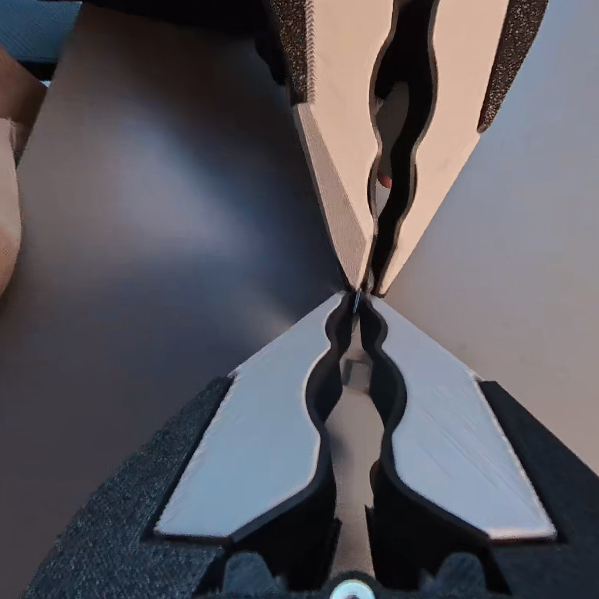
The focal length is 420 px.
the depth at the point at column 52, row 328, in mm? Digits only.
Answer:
190
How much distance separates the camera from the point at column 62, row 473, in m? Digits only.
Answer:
0.163
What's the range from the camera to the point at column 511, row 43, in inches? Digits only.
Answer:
5.1
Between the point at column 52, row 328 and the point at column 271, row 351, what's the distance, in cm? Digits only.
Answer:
12.7
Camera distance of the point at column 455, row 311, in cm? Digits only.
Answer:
18.3
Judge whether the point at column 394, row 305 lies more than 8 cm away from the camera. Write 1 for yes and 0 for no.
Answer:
1
